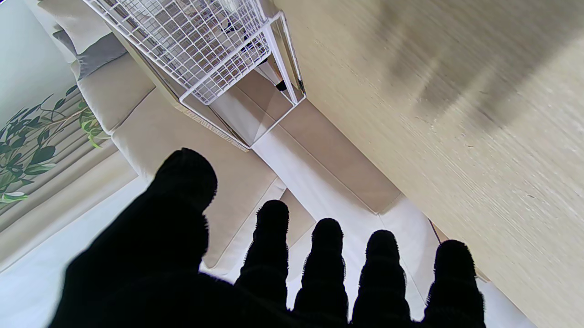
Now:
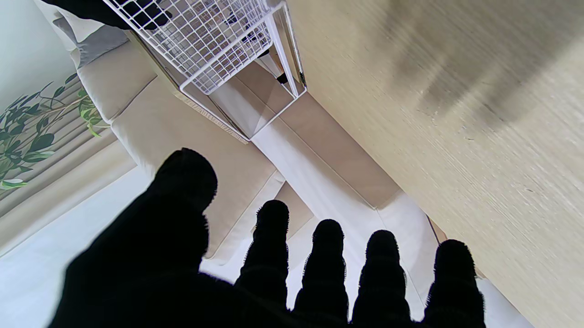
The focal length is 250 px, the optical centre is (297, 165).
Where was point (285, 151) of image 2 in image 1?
[286, 158]
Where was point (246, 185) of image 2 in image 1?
[247, 193]
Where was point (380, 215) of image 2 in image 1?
[382, 220]
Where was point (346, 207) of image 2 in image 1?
[347, 213]
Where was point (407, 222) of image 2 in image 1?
[409, 227]
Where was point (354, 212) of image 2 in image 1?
[355, 218]
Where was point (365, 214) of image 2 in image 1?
[366, 219]
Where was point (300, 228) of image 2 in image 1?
[302, 236]
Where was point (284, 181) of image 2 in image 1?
[286, 188]
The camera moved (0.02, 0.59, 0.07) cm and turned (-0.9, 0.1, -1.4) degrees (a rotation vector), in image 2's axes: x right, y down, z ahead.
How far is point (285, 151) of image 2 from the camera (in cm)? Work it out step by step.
Same point in image 1: (286, 158)
Lens distortion: small
Without the rotation = (286, 158) rotated by (0.9, -0.1, 1.4) degrees = (286, 154)
Disparity in y = 154 − 151 = 3 px, too small to triangulate
Estimated depth ≈ 52.3 cm
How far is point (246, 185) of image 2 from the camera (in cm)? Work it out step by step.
Same point in image 1: (247, 193)
Lens distortion: small
Without the rotation = (247, 193) rotated by (0.9, -0.1, 1.4) degrees = (246, 188)
Disparity in y = 188 − 185 = 3 px, too small to triangulate
Estimated depth ≈ 53.3 cm
